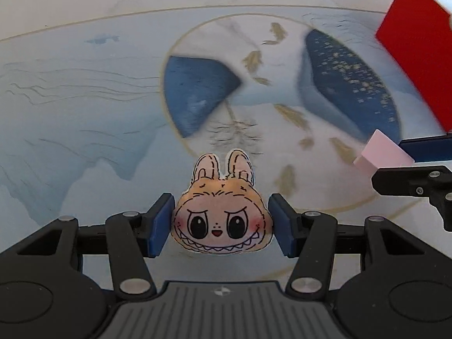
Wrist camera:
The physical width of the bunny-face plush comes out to 4.1 centimetres.
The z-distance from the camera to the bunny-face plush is 13.1 centimetres.
